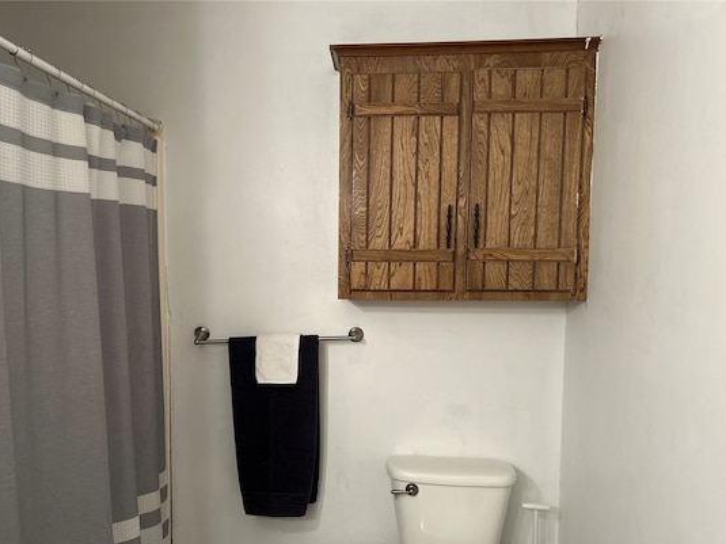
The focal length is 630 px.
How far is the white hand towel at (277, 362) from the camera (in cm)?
235.5
